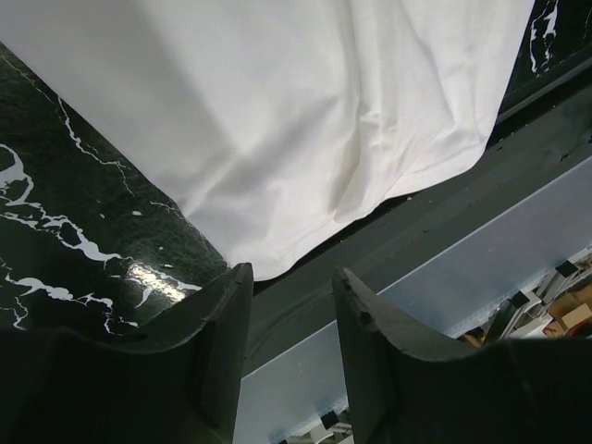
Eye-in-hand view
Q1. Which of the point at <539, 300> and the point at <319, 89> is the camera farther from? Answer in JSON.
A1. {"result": "point at <539, 300>"}

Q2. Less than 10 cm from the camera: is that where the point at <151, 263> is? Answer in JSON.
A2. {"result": false}

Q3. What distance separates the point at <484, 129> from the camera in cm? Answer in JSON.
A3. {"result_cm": 22.3}

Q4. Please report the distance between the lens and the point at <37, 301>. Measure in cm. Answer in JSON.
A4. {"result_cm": 18.7}

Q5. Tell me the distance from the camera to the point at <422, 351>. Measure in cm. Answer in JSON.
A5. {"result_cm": 6.4}

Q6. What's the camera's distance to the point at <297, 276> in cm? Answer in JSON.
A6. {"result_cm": 28.3}

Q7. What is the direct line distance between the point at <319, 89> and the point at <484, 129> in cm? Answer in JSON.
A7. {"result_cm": 12.1}

